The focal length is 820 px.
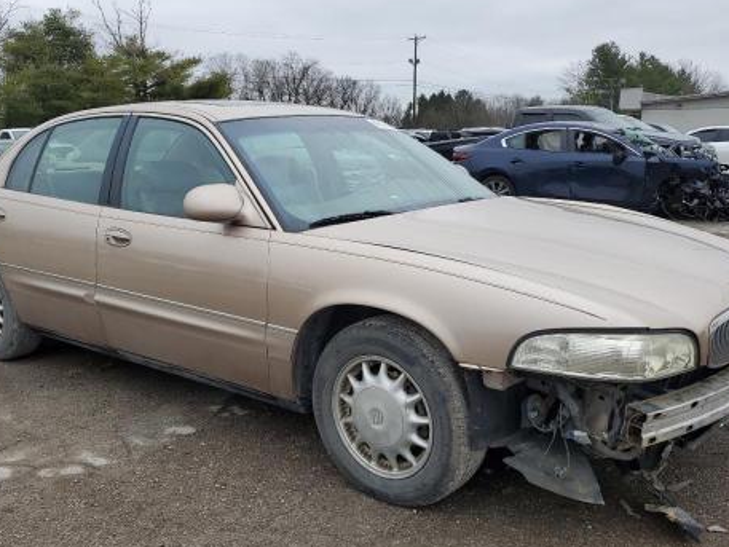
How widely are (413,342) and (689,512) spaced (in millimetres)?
1238

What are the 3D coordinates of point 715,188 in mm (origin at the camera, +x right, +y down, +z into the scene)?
(5298, -1275, 12598)

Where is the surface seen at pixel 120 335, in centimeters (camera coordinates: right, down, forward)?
(-121, 31, 401)

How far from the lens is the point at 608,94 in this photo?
72513 millimetres

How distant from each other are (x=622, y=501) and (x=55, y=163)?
11.1 feet

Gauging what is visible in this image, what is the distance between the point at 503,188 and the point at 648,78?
71285mm

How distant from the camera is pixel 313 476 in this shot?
340 centimetres

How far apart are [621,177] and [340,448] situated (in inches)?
368

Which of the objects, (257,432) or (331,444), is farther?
(257,432)

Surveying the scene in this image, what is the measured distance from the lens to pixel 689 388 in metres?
2.86

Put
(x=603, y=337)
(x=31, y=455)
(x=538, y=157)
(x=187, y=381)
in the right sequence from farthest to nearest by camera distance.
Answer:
(x=538, y=157) > (x=187, y=381) > (x=31, y=455) > (x=603, y=337)

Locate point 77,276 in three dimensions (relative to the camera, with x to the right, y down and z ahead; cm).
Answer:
(-147, 2, 413)

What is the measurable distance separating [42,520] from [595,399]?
2.06 metres

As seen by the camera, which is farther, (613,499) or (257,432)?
(257,432)

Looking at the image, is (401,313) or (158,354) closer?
(401,313)

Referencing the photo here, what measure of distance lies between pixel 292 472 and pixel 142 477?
24.7 inches

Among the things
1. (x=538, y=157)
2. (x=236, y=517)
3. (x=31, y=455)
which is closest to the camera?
(x=236, y=517)

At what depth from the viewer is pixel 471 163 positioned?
12.9 metres

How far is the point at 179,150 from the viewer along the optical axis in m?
3.87

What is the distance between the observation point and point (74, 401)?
169 inches

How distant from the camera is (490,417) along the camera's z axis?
2865mm

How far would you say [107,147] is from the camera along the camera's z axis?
13.7 ft

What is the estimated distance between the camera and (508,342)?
8.81 ft
